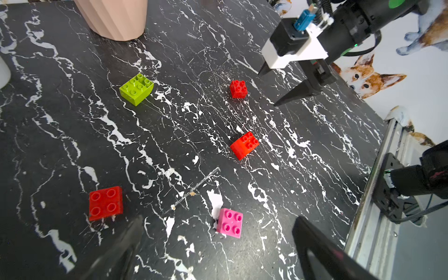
From the fingertips, the distance to the pink brick seen at (230, 222) comes to 6.0 in.
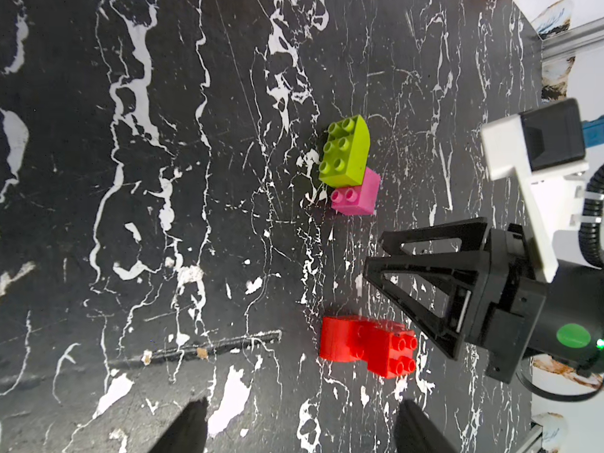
From the fingertips, the distance to the joined green brick seen at (344, 151) comes to 7.5 in.
